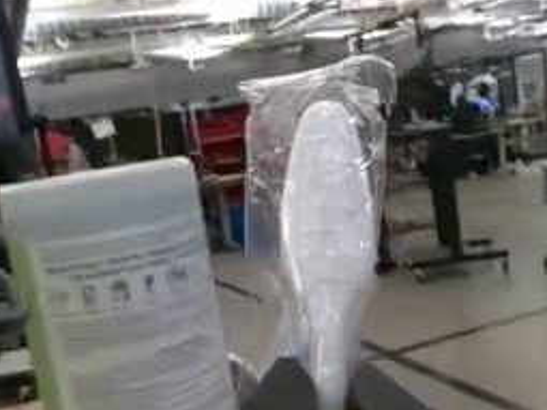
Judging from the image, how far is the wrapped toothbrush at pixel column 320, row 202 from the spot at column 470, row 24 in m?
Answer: 5.95
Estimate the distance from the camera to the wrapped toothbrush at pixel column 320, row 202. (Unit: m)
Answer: 0.11
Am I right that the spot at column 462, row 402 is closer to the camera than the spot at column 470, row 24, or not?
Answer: Yes.
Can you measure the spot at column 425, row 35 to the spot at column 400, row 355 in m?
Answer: 3.23
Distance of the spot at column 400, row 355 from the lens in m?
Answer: 3.15
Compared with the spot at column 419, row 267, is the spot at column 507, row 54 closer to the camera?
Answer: No.
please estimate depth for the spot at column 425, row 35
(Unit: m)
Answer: 5.60
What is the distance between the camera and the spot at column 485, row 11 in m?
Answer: 5.71
